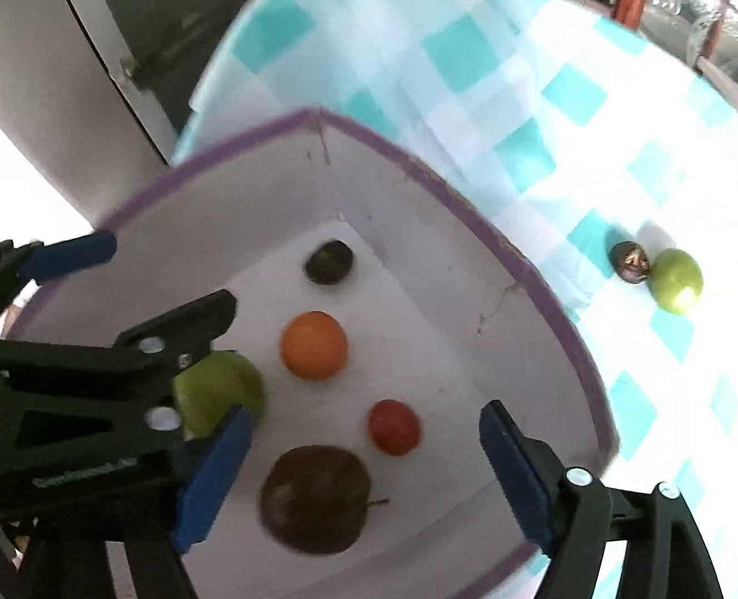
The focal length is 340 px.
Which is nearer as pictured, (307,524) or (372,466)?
(307,524)

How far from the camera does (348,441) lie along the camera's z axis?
0.215 metres

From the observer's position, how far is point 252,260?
0.274 m

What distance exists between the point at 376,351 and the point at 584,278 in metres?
0.195

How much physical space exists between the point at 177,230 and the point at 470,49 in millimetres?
261

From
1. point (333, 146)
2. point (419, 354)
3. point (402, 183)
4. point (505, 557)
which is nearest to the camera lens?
point (505, 557)

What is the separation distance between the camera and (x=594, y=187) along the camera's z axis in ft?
0.907

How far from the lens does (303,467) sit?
16.3cm

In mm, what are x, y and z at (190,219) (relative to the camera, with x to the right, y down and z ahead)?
(-123, -56, 209)

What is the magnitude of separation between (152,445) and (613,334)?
313 millimetres

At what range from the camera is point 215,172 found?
19.4cm

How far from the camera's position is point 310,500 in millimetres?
150

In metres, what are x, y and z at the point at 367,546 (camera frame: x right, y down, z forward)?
(-0.001, 0.162, 0.183)

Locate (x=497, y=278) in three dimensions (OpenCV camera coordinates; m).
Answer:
(0.059, -0.010, 0.150)

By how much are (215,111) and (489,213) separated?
239mm

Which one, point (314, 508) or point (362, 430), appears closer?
point (314, 508)

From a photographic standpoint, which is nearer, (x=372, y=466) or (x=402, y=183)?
(x=402, y=183)

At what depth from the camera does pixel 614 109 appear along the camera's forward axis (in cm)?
23.7

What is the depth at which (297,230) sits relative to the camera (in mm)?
276

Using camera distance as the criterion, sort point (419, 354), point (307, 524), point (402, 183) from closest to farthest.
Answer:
point (307, 524), point (402, 183), point (419, 354)

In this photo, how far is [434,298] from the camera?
214mm

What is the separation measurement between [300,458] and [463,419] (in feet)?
0.362

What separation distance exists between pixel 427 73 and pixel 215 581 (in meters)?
0.418
